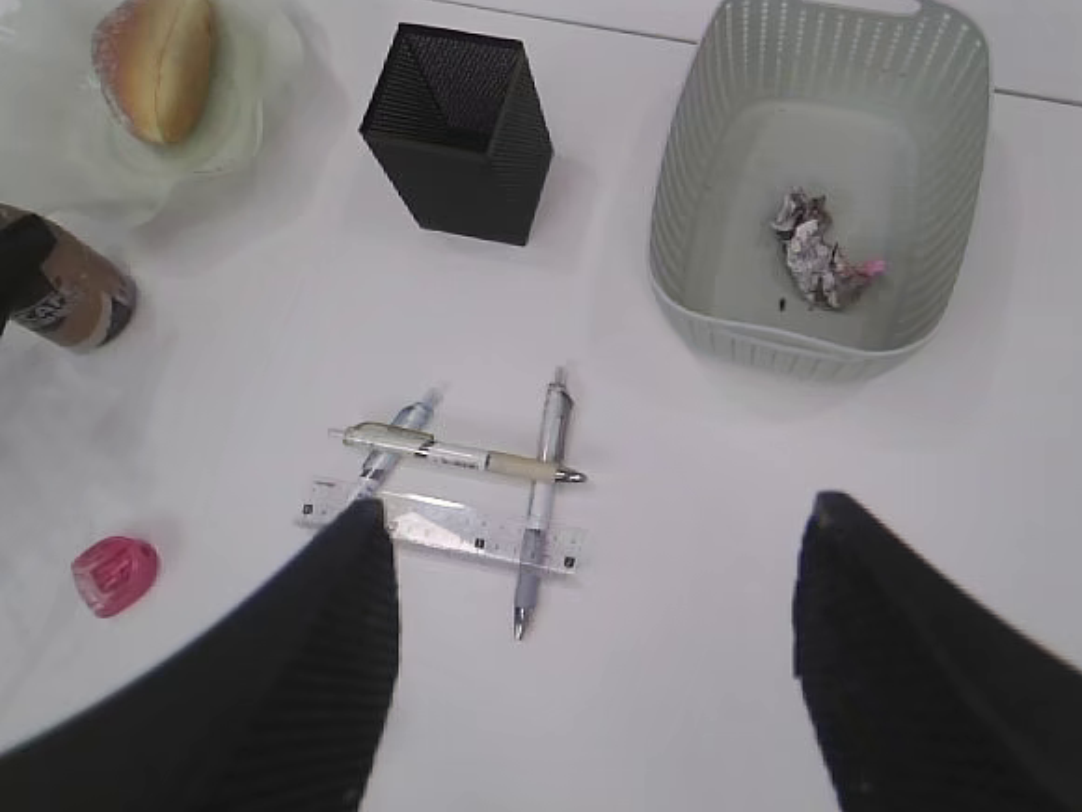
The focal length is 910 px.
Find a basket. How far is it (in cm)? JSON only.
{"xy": [859, 105], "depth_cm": 56.9}
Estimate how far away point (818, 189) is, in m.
0.560
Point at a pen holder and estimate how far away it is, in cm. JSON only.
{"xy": [453, 127], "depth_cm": 58.1}
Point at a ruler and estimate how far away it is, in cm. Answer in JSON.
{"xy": [423, 522], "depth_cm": 51.0}
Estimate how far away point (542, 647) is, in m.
0.483
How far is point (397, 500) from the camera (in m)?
0.518
